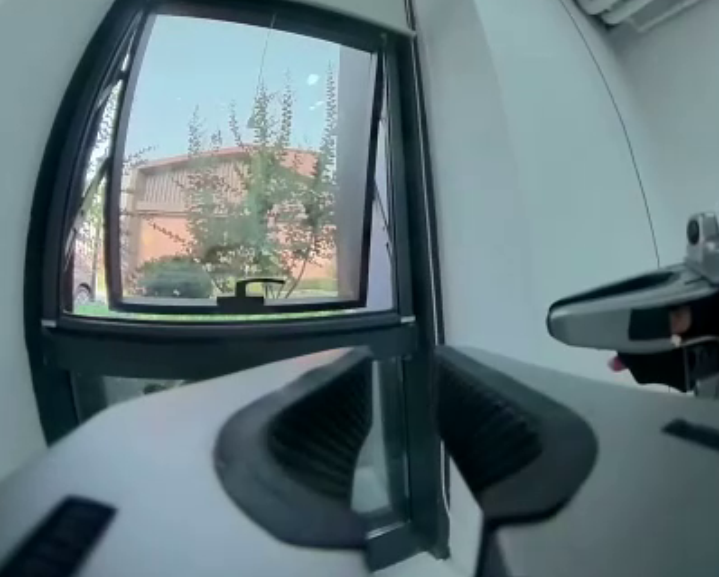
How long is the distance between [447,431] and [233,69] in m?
0.821

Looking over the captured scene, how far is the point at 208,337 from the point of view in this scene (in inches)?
17.82

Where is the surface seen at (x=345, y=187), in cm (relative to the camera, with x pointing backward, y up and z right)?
(-70.8, 27.2, -4.2)

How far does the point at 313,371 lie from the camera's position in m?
0.101

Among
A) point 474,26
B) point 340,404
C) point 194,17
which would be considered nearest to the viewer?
point 340,404

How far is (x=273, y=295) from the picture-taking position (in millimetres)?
719

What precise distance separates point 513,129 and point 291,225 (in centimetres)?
55.8

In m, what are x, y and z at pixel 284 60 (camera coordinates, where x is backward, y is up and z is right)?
(-0.560, 0.588, -0.226)

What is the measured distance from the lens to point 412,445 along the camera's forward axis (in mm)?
656

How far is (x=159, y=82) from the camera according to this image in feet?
1.583

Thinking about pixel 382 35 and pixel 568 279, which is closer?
pixel 568 279

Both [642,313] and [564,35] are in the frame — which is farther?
[564,35]

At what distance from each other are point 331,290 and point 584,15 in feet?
5.616

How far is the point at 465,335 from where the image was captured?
50.2 centimetres

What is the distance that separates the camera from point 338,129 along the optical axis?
0.660 metres

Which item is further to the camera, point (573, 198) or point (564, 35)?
point (564, 35)

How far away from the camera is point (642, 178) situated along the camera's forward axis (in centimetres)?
58.2

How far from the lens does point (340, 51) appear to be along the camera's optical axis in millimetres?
594

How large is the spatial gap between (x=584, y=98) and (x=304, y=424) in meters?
0.882

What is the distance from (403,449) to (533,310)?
529 mm

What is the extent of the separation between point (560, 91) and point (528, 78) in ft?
0.473

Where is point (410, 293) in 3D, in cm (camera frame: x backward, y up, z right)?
(-57.3, -1.3, 10.7)

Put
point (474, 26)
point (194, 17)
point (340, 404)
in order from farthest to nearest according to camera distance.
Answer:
1. point (194, 17)
2. point (474, 26)
3. point (340, 404)
